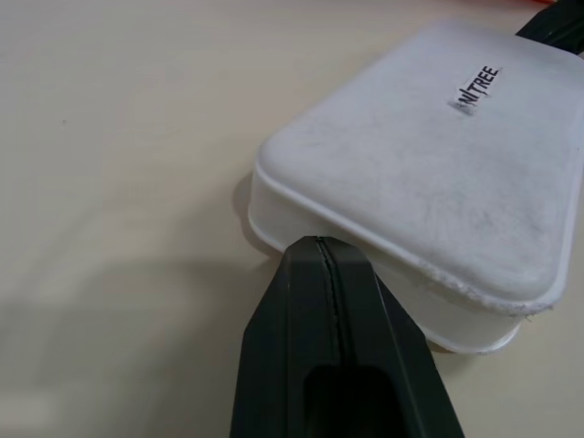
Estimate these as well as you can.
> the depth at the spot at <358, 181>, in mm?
96mm
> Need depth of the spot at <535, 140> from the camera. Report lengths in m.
0.121m
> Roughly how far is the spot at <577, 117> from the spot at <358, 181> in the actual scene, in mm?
97mm
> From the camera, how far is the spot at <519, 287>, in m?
0.079m
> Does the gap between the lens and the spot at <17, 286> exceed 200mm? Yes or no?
no
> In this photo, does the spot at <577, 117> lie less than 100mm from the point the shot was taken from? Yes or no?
no
